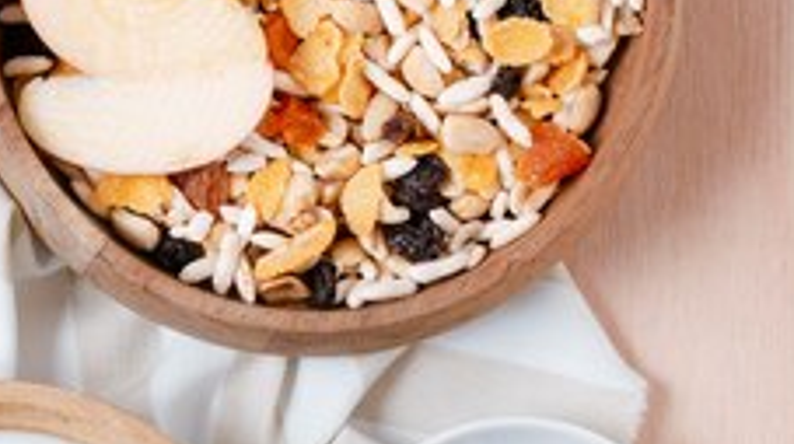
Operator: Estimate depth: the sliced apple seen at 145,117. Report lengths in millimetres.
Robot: That's 995 millimetres.
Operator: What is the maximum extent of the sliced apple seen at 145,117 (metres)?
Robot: About 0.061 metres.
